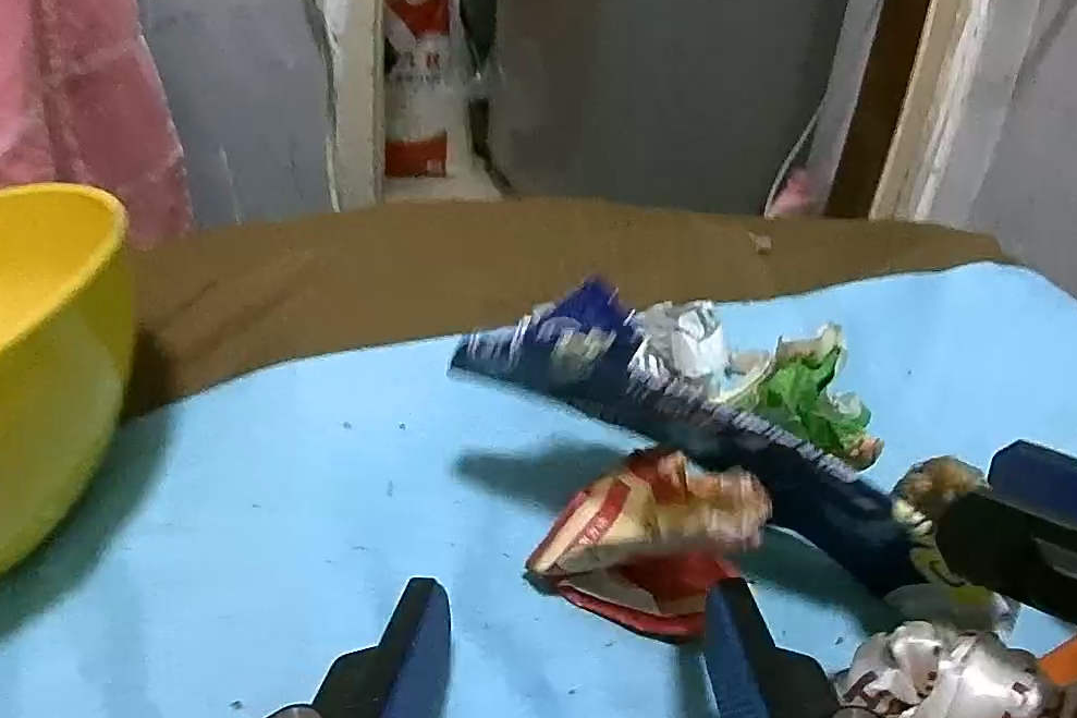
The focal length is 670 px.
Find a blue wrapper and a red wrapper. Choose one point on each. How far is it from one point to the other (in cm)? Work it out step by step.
Blue wrapper: pixel (651, 404), depth ≈ 13.9 cm
Red wrapper: pixel (647, 544), depth ≈ 13.2 cm
Gap across the image ≈ 2.8 cm
Depth gap = 13.9 - 13.2 = 0.7 cm
Total distance = √(gap across the image² + depth gap²) = √(2.8² + 0.7²) = 2.9 cm
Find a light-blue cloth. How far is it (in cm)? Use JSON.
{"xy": [305, 507], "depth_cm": 14.8}
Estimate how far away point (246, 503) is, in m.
0.147
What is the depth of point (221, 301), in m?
0.199
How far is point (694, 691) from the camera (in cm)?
12.8
